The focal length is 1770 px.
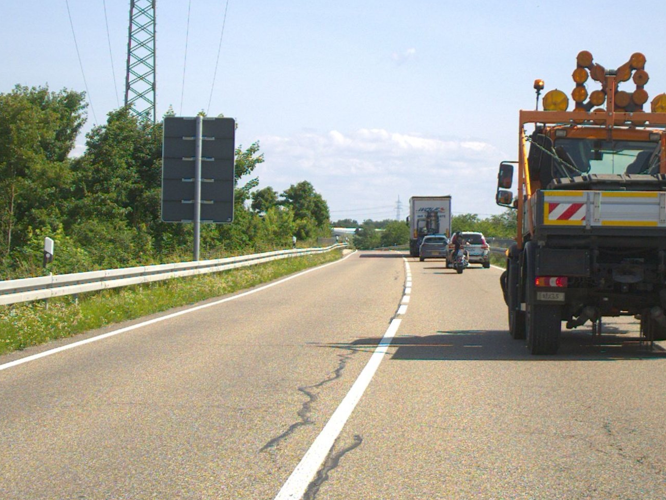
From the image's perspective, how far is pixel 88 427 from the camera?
13289mm

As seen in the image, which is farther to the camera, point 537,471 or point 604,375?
point 604,375

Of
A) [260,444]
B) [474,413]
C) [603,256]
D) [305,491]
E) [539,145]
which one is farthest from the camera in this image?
[539,145]

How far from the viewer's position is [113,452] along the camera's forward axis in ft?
39.1

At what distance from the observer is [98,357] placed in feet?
66.4

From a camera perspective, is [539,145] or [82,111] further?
[82,111]

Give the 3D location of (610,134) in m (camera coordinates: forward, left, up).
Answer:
(23.37, -3.66, 1.51)

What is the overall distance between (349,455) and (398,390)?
4912 millimetres

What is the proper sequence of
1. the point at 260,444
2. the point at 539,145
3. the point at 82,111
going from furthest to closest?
the point at 82,111 → the point at 539,145 → the point at 260,444

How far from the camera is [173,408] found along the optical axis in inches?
581

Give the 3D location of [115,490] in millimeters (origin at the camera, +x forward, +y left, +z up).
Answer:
(10165, 1247, -1374)

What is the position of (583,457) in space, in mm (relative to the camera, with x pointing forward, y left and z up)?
(11869, -1676, -1378)

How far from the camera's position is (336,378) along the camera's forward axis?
17964 mm

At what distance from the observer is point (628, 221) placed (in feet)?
67.3

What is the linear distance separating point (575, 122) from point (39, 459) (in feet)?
41.4

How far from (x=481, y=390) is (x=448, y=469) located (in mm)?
5502

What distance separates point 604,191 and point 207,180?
35.5m

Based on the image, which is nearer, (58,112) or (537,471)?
(537,471)

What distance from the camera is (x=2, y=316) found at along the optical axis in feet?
72.0

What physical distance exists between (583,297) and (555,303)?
40cm

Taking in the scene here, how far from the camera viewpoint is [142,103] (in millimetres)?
64139

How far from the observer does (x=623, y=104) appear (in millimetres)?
22669

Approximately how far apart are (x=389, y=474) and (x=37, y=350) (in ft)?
34.7
